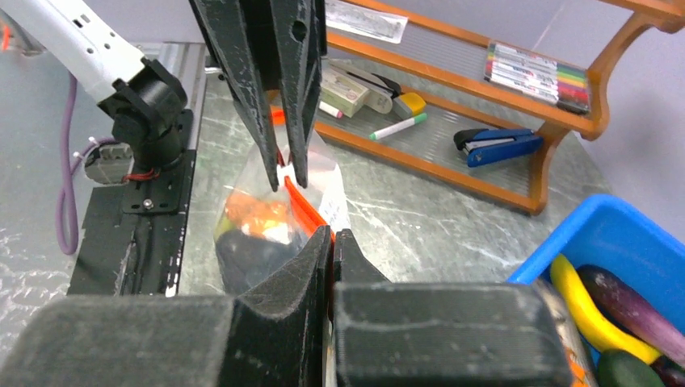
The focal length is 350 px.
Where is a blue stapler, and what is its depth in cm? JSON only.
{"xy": [491, 145], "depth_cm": 57.7}
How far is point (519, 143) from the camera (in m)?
0.581
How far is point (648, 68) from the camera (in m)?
0.568
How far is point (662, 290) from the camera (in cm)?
42.5
